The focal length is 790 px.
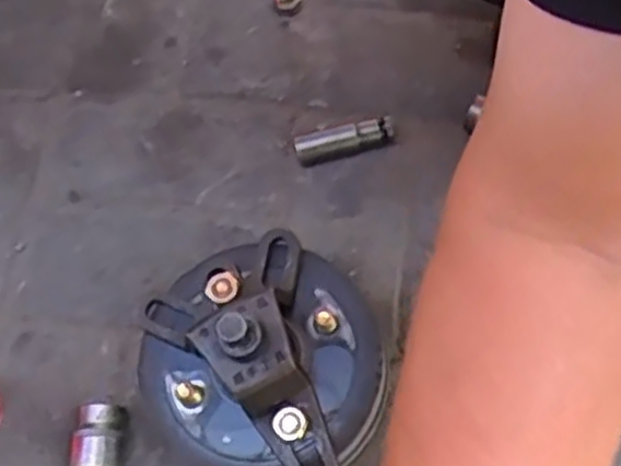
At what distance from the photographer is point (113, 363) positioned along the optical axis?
605 mm

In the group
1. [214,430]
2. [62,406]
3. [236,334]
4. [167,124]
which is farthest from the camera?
[167,124]

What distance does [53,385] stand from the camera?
0.603 meters

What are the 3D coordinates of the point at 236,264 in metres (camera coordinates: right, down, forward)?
(-0.051, 0.022, 0.558)

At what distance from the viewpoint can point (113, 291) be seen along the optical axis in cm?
61.9

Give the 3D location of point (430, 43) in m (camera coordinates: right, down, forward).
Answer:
(0.100, -0.158, 0.656)

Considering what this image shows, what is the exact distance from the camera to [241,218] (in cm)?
62.5

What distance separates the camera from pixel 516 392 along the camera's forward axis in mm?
296

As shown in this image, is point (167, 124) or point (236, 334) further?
point (167, 124)

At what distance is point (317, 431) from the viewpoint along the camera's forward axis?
505 millimetres

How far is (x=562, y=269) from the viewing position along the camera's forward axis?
299 millimetres

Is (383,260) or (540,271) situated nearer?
(540,271)

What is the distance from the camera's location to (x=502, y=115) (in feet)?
0.980

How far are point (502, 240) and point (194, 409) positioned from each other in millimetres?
291

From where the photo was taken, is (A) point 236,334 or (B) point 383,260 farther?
(B) point 383,260

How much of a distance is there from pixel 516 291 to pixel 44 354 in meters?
0.422

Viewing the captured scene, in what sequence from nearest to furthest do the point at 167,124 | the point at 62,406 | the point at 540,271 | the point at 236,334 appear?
the point at 540,271 → the point at 236,334 → the point at 62,406 → the point at 167,124

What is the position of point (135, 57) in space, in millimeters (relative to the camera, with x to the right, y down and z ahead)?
(-148, -149, 683)

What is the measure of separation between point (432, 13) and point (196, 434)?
390 millimetres

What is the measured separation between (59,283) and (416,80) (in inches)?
12.73

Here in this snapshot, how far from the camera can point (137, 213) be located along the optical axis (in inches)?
25.05

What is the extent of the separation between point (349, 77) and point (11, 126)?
28.4 cm

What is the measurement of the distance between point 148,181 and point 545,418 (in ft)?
1.401
